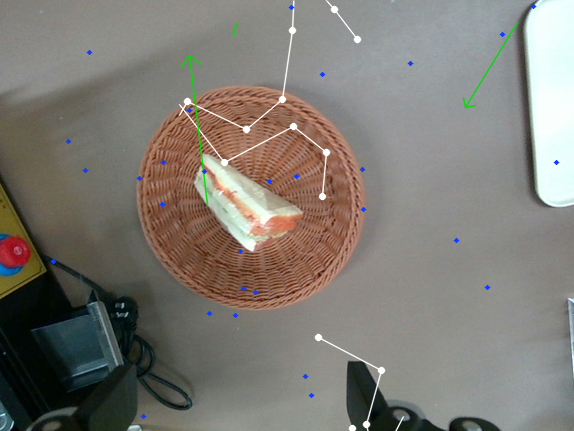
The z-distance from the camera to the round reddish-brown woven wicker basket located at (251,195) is 42.5 centimeters.
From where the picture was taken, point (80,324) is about 54.3 centimeters away.
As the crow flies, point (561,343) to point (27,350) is 78.2 centimeters.
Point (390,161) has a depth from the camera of 49.6 centimeters.
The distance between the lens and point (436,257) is 52.8 centimeters.
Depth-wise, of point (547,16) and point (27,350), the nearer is point (547,16).
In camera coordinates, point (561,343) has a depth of 55.1 centimeters.
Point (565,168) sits 47.9 centimeters from the camera.
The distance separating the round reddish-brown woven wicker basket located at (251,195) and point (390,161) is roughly 20.2 centimeters.
